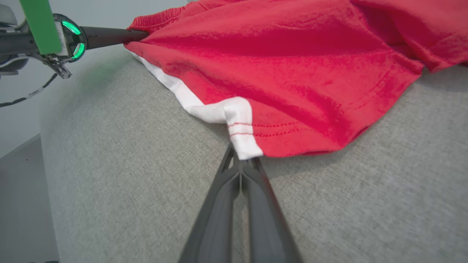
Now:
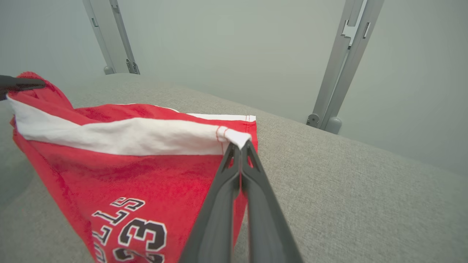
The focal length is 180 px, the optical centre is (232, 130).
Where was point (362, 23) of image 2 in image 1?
out of view
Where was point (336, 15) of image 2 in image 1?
out of view
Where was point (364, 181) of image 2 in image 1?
out of view
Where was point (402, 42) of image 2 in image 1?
out of view
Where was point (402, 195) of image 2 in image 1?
out of view
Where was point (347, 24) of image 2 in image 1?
out of view
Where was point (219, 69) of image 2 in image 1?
out of view
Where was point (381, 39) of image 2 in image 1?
out of view
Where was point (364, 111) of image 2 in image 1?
out of view
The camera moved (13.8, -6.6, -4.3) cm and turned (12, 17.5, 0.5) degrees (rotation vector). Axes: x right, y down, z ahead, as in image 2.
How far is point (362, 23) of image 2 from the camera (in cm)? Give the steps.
Match in image 1: out of view, so can't triangulate
Depth ≈ 37.9 cm
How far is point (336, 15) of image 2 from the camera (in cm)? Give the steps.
Match in image 1: out of view, so can't triangulate
Depth ≈ 39.7 cm
